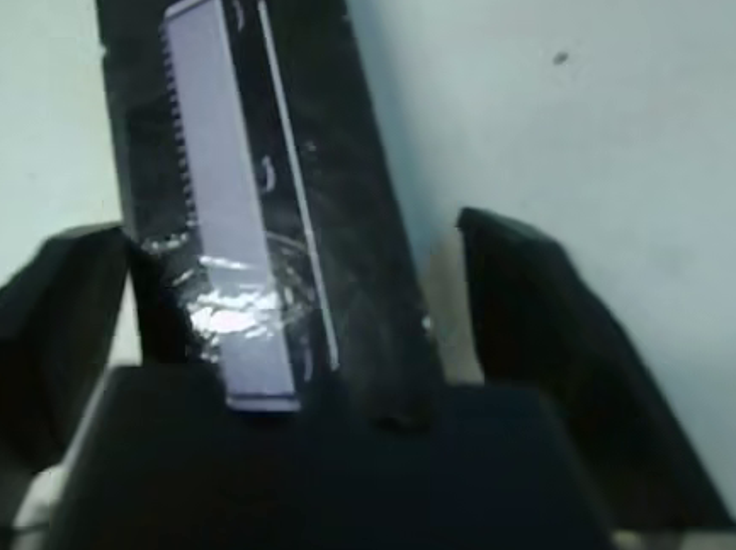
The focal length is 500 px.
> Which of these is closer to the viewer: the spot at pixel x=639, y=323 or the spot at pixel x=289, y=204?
spot at pixel x=289, y=204
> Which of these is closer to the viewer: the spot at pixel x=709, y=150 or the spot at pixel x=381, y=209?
spot at pixel x=381, y=209
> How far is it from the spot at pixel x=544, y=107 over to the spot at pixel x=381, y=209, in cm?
5
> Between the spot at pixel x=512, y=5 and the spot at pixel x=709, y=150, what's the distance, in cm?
5
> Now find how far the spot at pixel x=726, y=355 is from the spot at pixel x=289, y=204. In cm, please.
9
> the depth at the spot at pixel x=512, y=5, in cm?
12
